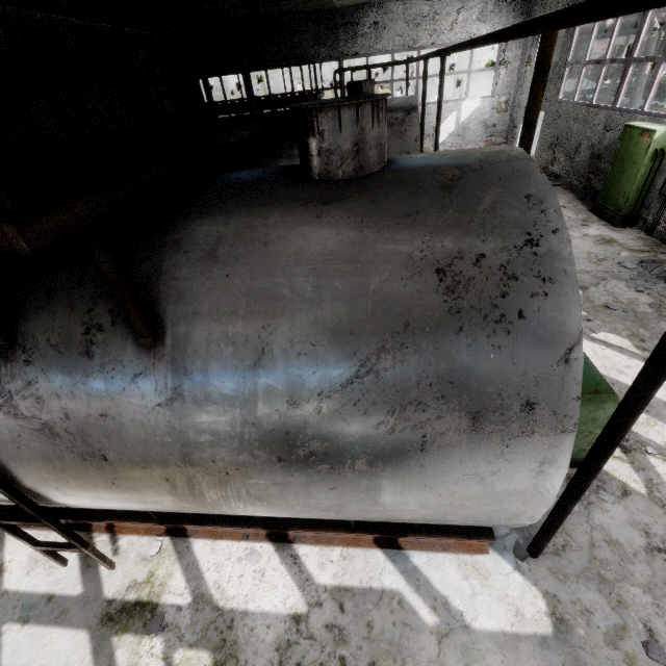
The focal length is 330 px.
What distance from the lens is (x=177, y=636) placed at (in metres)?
3.38

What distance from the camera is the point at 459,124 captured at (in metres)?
18.6

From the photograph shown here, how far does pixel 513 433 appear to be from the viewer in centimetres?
200

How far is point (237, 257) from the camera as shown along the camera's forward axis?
221cm

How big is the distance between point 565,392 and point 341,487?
1544mm

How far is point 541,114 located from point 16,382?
860 inches

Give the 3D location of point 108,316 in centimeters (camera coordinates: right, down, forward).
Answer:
(-151, -11, 225)

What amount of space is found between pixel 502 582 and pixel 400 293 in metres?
3.46

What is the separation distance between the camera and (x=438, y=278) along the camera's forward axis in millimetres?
2004

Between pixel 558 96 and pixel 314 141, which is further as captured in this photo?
pixel 558 96

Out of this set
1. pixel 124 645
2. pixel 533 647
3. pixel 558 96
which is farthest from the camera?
pixel 558 96

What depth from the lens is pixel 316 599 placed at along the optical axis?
3.50 meters

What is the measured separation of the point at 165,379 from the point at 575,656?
168 inches

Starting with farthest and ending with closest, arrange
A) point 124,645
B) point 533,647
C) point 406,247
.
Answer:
point 124,645
point 533,647
point 406,247

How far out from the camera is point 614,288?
24.2 ft

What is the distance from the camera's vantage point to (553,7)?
44.8ft

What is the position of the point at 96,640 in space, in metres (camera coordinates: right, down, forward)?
(-2.43, 3.16, 3.42)

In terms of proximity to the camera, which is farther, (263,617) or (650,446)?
(650,446)

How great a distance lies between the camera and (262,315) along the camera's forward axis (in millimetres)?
2109

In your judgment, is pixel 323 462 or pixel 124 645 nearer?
pixel 323 462

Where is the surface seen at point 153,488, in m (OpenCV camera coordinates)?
(-1.40, 1.22, 2.60)

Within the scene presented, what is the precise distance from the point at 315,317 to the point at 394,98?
29.4ft

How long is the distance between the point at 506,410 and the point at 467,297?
2.32 ft
